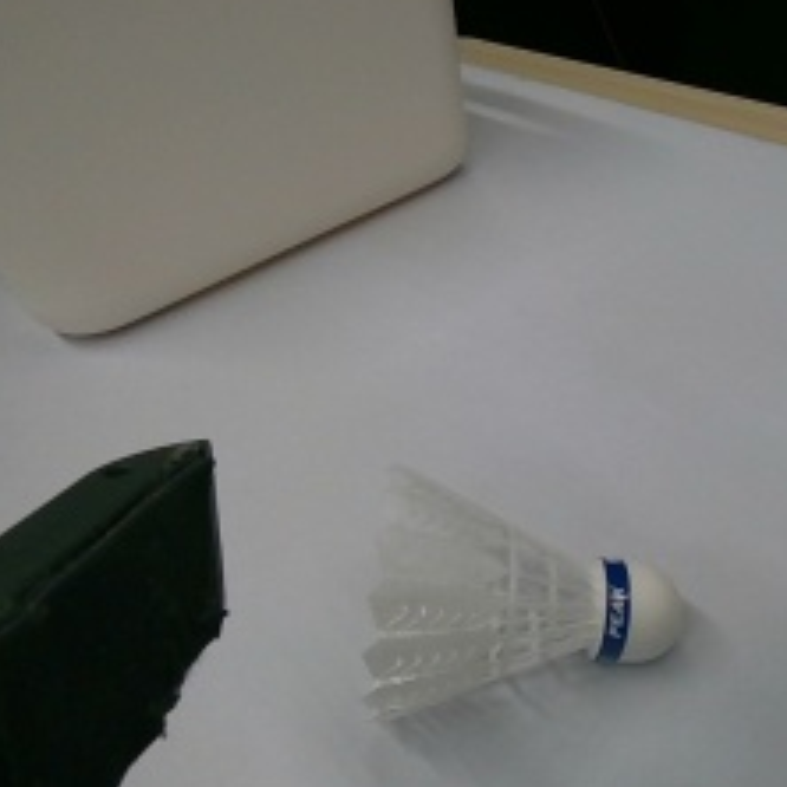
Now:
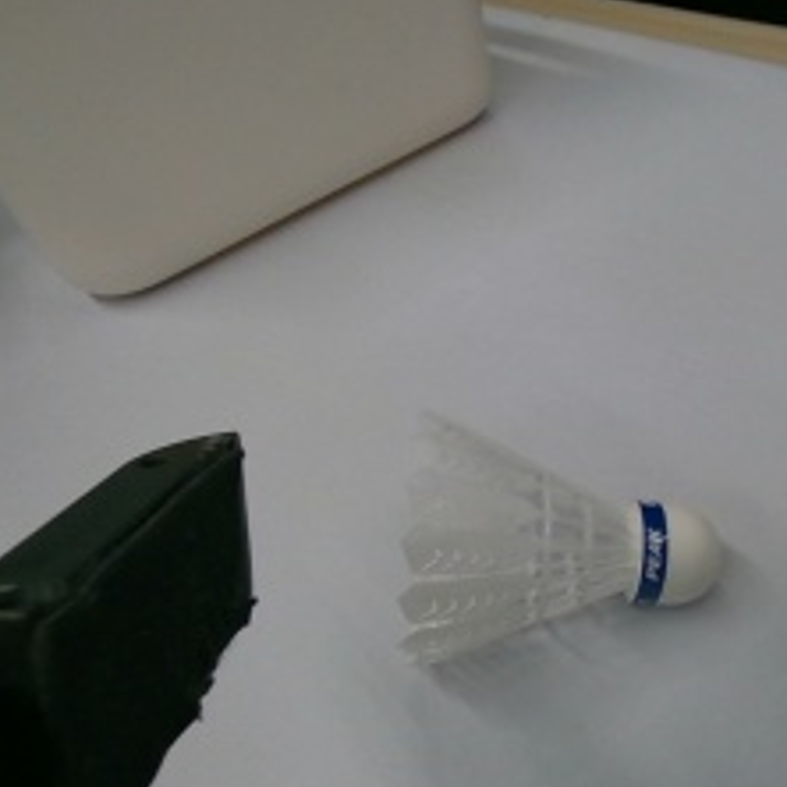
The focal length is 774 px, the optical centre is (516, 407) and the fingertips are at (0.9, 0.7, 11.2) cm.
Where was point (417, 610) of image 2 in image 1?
[381, 666]
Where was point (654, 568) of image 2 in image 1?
[616, 626]
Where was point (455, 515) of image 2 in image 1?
[422, 571]
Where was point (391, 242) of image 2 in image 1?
[363, 292]
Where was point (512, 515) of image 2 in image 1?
[478, 571]
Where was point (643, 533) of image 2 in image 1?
[606, 590]
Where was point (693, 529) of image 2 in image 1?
[655, 588]
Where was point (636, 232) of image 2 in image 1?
[605, 291]
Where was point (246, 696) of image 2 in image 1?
[203, 750]
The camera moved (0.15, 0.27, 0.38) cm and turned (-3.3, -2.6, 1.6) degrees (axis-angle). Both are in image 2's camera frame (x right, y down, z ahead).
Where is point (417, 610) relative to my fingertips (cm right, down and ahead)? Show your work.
In image 1: (381, 666)
Lens distortion: small
Corrected for the turn = (381, 666) rotated by (3.3, 2.6, -1.6) degrees = (425, 619)
Disparity in y = 619 - 610 = 9 px, too small to triangulate
Estimated depth ≈ 17.1 cm
Right of the camera = (x - centre x) · depth / focal length = (417 - 516) · 17.1 / 774 = -2.2 cm
Down from the camera = (y - centre y) · depth / focal length = (610 - 407) · 17.1 / 774 = 4.5 cm
Offset = (right, down, depth) - fingertips = (-2.2, 4.5, 17.1) - (0.9, 0.7, 11.2) = (-3.1, 3.8, 5.9) cm
Is that point where the fingertips would close? no
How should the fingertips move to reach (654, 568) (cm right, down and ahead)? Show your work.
In image 1: (616, 626)
Lens distortion: small
Corrected for the turn = (616, 626) rotated by (3.3, 2.6, -1.6) degrees = (656, 577)
Disparity in y = 577 - 568 = 9 px, too small to triangulate
Estimated depth ≈ 19.2 cm
Right of the camera = (x - centre x) · depth / focal length = (654 - 516) · 19.2 / 774 = 3.4 cm
Down from the camera = (y - centre y) · depth / focal length = (568 - 407) · 19.2 / 774 = 4.0 cm
Offset = (right, down, depth) - fingertips = (3.4, 4.0, 19.2) - (0.9, 0.7, 11.2) = (2.5, 3.3, 8.0) cm
Is that point where the fingertips would close? no
